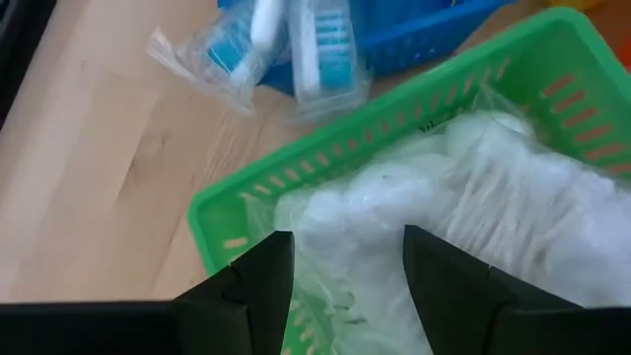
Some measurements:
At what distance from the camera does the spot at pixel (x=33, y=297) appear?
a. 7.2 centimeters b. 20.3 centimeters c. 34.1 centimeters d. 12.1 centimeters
b. 20.3 centimeters
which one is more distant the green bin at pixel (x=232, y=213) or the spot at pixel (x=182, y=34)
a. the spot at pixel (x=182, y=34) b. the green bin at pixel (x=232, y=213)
a. the spot at pixel (x=182, y=34)
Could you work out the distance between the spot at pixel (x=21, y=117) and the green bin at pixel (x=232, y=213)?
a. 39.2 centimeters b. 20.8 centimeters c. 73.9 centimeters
b. 20.8 centimeters
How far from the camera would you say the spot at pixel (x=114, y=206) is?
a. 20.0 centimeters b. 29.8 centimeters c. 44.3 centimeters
a. 20.0 centimeters
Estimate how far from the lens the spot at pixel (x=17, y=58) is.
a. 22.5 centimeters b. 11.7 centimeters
a. 22.5 centimeters
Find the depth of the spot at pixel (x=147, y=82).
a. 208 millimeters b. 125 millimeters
a. 208 millimeters
